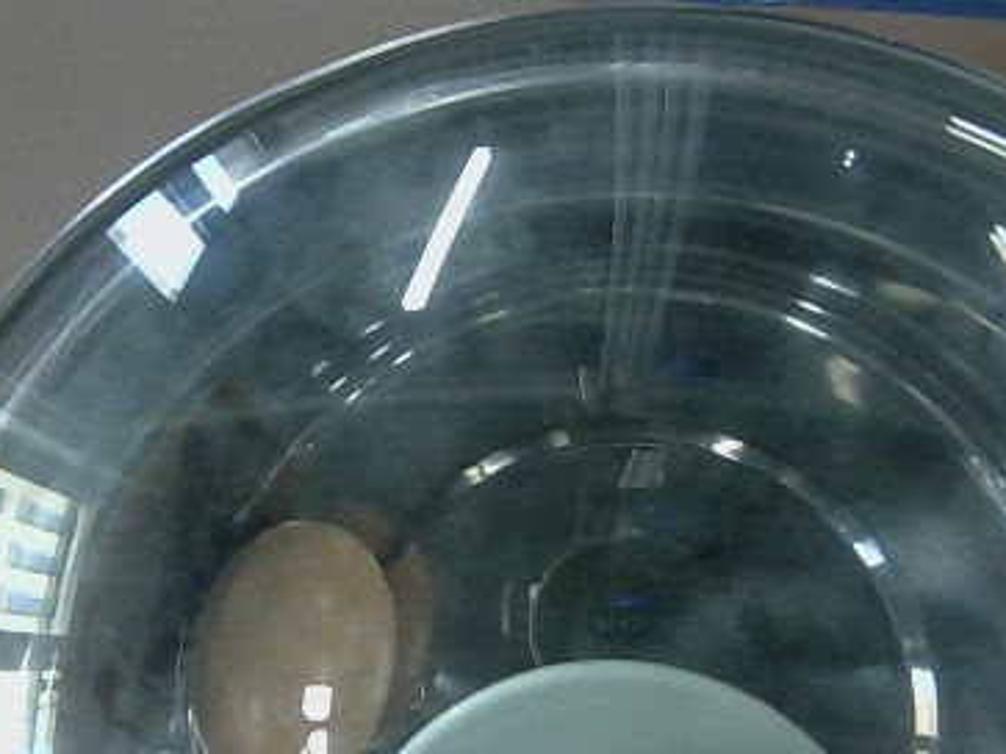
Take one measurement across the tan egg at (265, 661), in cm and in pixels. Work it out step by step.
True size: about 4.2 cm
Opposite edges: (189, 661), (394, 661)
Size in pixels = 394 - 189 = 205 px
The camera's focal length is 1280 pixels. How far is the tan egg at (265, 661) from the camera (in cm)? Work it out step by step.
Distance = focal length * true size / size in pixels = 1280 * 4.2 / 205 = 26.2 cm
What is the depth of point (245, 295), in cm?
23.1
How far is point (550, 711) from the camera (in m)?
0.17
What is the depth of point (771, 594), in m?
0.29
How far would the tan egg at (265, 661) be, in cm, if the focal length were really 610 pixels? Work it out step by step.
Distance = focal length * true size / size in pixels = 610 * 4.2 / 205 = 12.5 cm
